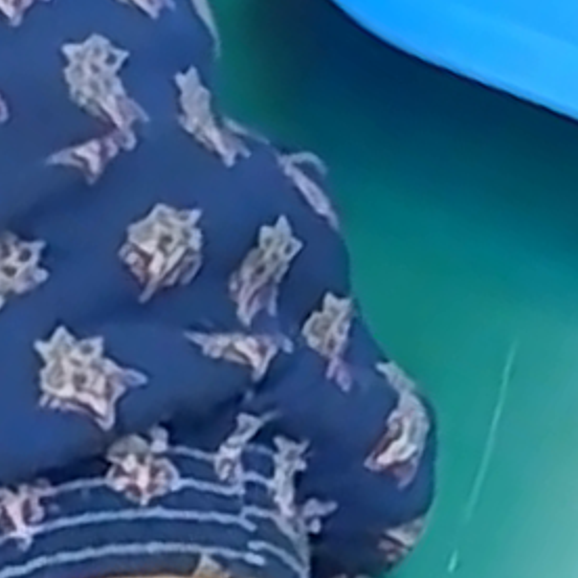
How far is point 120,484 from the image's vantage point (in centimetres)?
19.0

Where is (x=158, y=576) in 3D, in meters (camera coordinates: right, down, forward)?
(-0.016, 0.035, 0.186)

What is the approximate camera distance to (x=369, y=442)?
209 mm

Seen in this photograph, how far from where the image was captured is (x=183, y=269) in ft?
0.674

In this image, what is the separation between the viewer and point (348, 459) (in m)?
0.211

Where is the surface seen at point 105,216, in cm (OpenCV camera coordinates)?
(-2.5, -1.0, 20.3)

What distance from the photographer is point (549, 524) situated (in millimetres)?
253

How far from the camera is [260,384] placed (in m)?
0.197

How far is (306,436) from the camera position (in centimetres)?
20.5

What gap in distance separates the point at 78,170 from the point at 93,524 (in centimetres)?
4.8

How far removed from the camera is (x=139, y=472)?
0.627 ft

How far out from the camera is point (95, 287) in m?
0.198

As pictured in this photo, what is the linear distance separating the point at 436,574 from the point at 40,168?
0.325ft

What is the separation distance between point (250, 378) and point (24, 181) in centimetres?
4.1

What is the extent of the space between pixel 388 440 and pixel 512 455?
50 mm

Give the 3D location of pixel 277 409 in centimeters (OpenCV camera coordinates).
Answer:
(-0.1, 1.6, 20.0)
